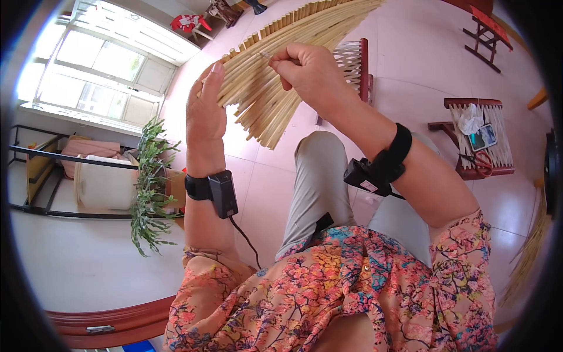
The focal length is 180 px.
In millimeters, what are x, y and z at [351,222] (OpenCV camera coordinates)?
(179, 126, 435)

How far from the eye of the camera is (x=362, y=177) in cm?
22.0

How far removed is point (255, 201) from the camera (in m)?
1.090

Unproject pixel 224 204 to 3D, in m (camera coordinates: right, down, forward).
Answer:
(-0.079, 0.042, 0.236)

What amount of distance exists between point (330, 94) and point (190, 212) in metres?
0.262

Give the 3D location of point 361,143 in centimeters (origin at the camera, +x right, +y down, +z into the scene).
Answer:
(8.4, -3.2, 17.9)

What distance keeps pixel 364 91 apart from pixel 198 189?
1.857ft

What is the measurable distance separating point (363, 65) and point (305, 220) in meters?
0.560

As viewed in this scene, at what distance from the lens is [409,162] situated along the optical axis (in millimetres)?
157

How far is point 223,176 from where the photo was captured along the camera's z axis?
0.226m

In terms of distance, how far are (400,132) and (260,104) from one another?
0.835 ft

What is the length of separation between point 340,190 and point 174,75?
2754 mm

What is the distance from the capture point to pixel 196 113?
0.199 m

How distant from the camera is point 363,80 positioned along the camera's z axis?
513 mm

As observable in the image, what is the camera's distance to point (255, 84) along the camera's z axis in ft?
0.869

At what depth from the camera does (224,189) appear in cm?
22.3

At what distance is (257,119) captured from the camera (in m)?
0.362
